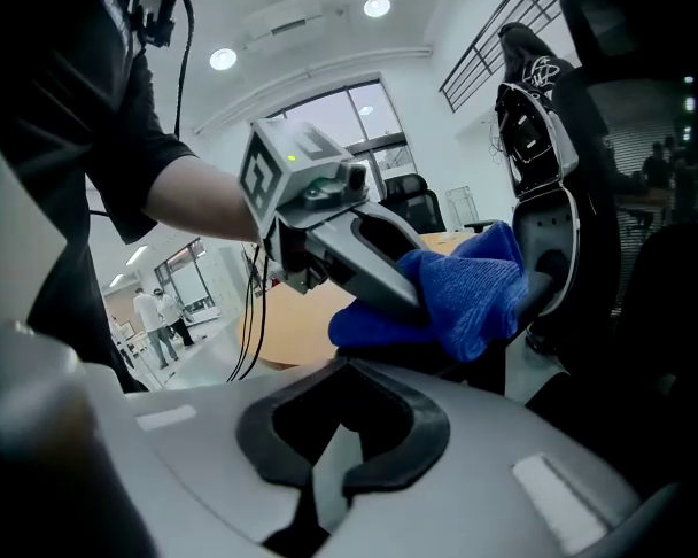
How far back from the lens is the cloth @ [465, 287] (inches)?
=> 3.0 in.
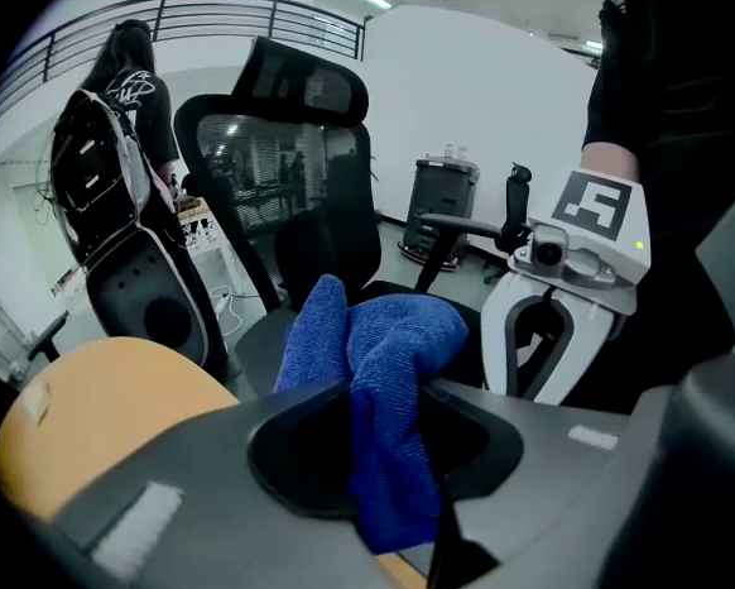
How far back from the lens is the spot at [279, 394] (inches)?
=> 2.8 in.
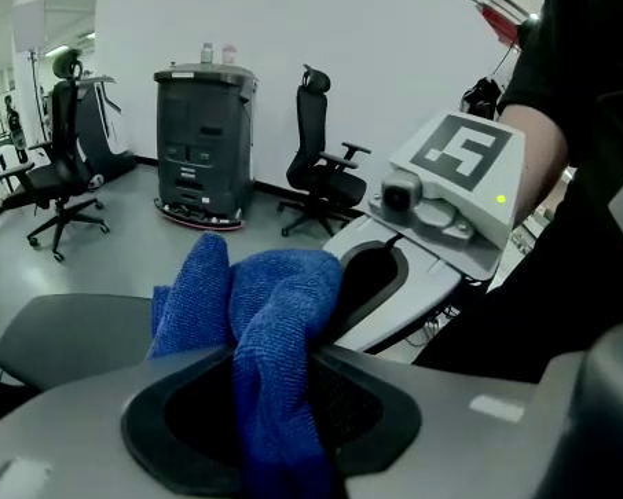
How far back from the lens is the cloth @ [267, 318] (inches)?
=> 3.3 in.
